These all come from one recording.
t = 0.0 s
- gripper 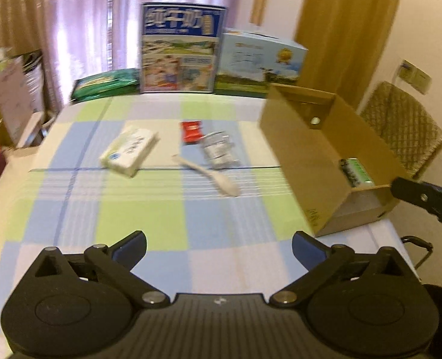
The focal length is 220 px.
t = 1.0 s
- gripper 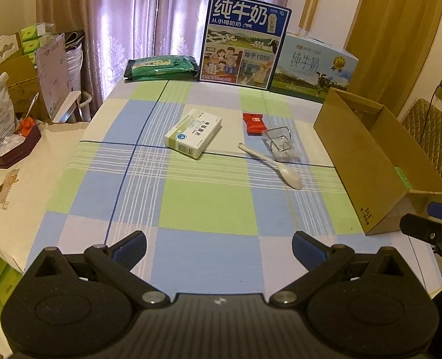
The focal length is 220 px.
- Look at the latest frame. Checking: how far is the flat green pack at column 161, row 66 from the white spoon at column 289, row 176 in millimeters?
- roughly 472 mm
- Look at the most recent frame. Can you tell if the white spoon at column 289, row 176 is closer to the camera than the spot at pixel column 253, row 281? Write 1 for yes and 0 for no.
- 0
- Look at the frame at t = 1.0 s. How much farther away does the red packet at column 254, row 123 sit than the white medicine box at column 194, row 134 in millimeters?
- That's about 73 mm.
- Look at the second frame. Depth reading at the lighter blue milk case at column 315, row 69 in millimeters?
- About 596 mm from the camera.
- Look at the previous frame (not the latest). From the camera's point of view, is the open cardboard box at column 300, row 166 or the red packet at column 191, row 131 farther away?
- The red packet is deeper.
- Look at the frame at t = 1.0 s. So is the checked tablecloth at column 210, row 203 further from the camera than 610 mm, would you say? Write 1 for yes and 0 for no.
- 0
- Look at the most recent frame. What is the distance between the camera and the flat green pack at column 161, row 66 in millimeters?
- Maybe 578 mm.
